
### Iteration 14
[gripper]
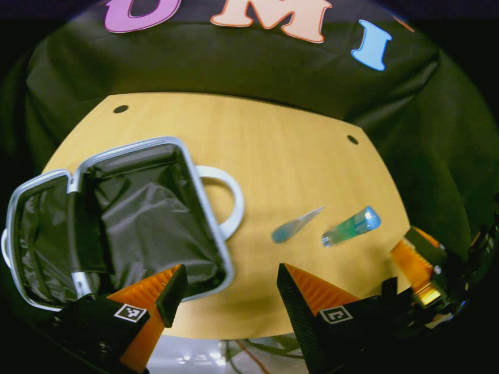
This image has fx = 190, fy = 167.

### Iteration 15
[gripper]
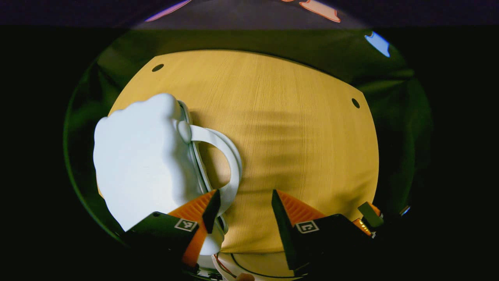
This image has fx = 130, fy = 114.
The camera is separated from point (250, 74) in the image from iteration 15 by 33.3 cm.
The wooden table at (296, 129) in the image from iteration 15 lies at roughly 29.8 cm from the camera.
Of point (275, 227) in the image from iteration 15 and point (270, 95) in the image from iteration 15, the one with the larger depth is point (270, 95) in the image from iteration 15.
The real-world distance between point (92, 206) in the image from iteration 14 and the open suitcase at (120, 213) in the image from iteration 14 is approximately 6.0 cm.
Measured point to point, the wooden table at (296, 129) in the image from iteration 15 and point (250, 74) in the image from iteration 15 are 23.5 cm apart.
